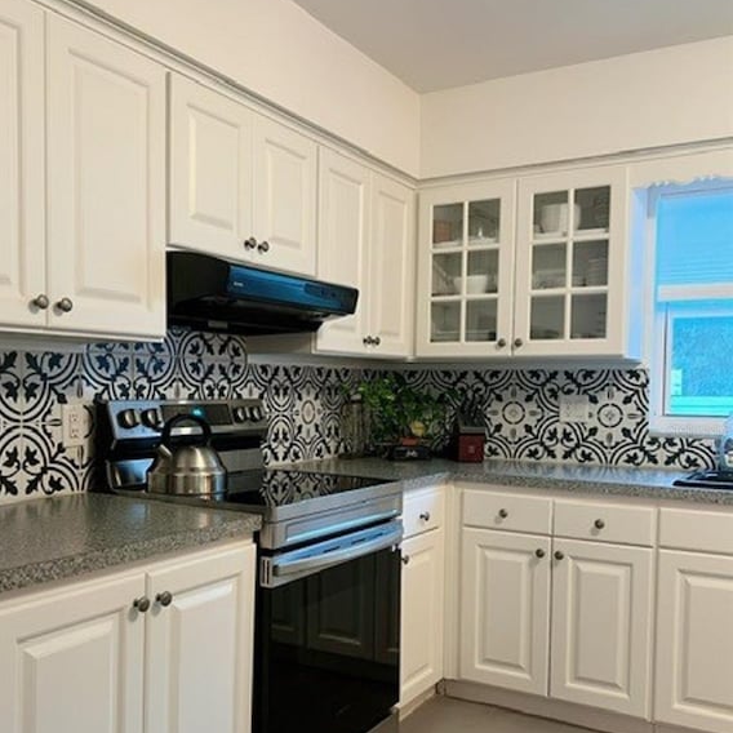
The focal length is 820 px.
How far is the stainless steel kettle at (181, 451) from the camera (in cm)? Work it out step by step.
Endpoints: (192, 411), (192, 498)
Real size ≈ 24.7 cm
Size in the image = 498 - 411 = 87 px
Distance = focal length · real size / size in the image = 820 · 24.7 / 87 = 232.8 cm
